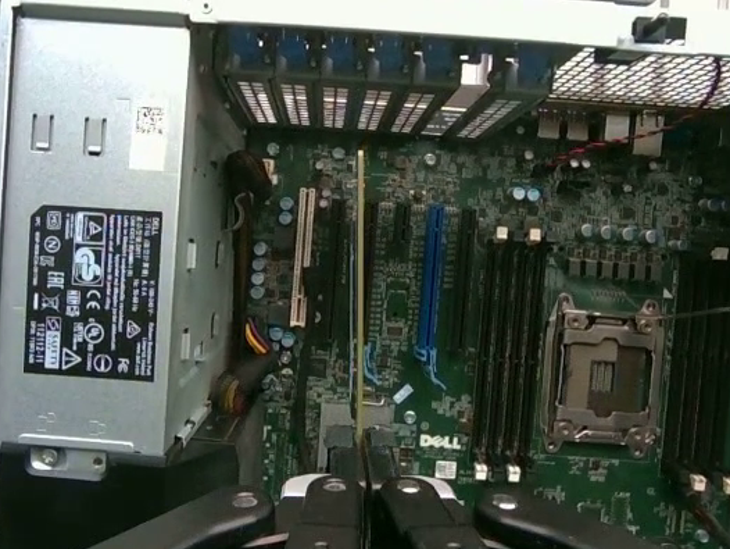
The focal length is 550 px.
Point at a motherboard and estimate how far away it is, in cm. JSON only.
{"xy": [540, 353], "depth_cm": 34.8}
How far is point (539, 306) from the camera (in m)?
0.34
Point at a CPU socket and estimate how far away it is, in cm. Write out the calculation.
Location: (603, 377)
Opposite edges: (598, 443), (606, 315)
Size in pixels = sqrt((606 - 598)^2 + (443 - 315)^2) = 128 px
True size ≈ 8.1 cm
Distance from the camera = focal length * true size / size in pixels = 550 * 8.1 / 128 = 34.8 cm
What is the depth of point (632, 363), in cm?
34.5
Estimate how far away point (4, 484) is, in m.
0.21
